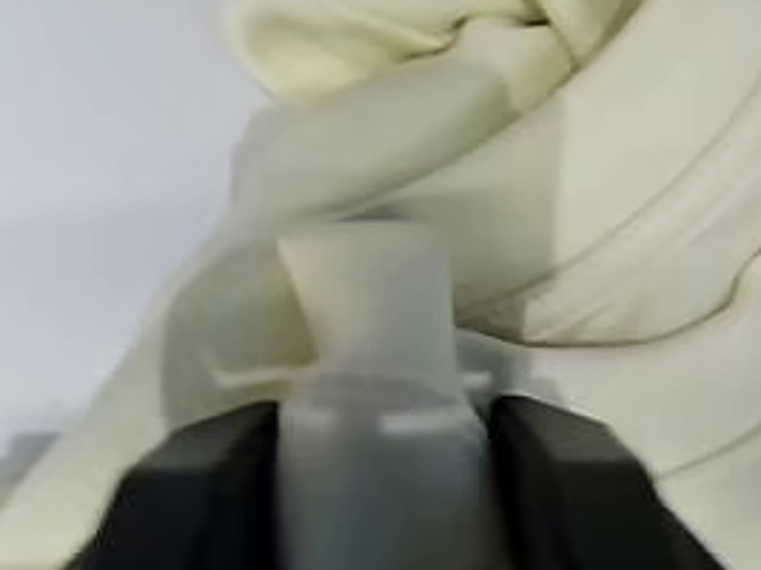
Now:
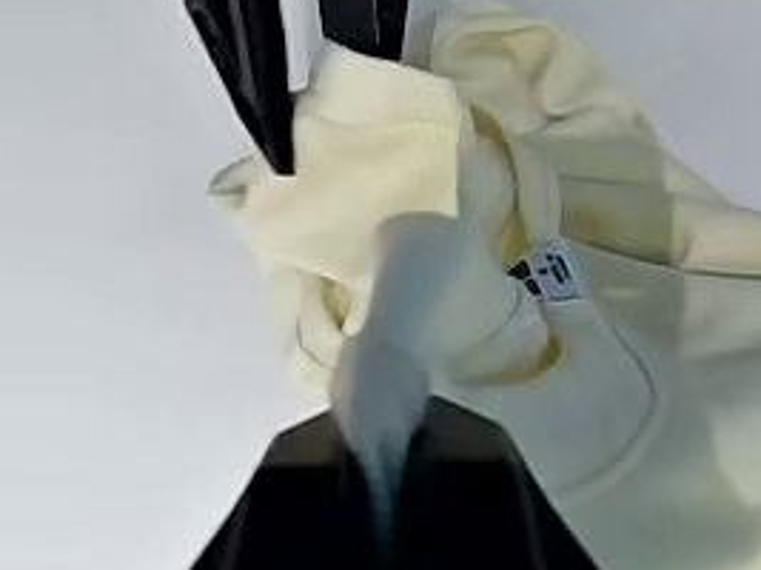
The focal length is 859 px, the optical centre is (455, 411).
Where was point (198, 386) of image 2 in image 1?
out of view
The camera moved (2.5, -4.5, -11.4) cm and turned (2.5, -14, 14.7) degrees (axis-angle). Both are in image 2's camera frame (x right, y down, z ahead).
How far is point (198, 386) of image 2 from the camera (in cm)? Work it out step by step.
Same point in image 1: out of view, so can't triangulate
Depth by eye ≈ 29.4 cm
